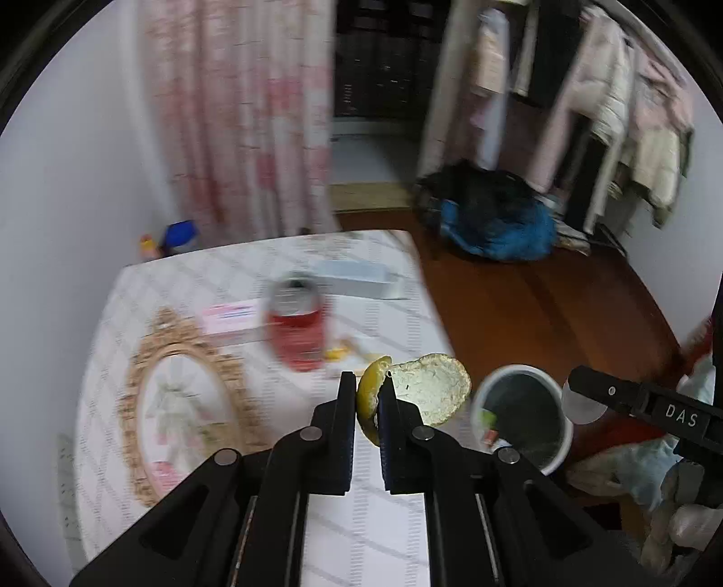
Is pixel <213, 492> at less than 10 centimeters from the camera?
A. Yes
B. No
A
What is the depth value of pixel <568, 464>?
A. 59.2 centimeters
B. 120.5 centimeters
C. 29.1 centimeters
A
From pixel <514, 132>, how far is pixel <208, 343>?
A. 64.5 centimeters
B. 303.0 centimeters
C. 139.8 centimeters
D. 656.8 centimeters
C
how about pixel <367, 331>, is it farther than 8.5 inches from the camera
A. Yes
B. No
A
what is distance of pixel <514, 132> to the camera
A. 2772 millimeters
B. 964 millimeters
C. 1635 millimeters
B
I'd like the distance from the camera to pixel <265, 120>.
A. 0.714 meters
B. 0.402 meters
A
